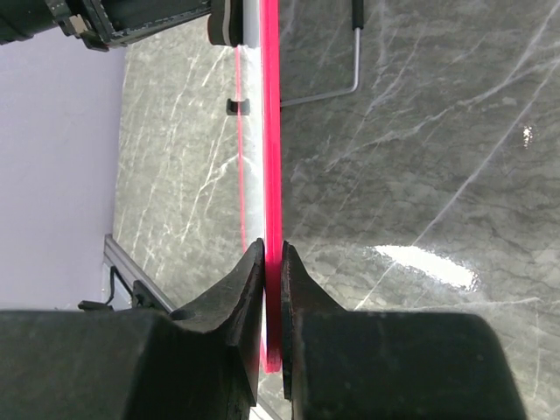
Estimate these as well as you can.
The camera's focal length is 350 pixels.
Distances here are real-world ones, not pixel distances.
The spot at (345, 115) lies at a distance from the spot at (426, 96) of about 7.8 cm.
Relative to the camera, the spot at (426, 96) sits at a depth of 27.2 cm.
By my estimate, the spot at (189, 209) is 53.9 cm from the camera.
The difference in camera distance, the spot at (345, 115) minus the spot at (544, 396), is 10.0 cm.
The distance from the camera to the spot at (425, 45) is 27.0 cm.
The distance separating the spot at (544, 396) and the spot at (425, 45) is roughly 26.6 cm.
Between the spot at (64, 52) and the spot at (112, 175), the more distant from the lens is the spot at (112, 175).
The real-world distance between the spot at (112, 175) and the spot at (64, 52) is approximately 25.9 cm.
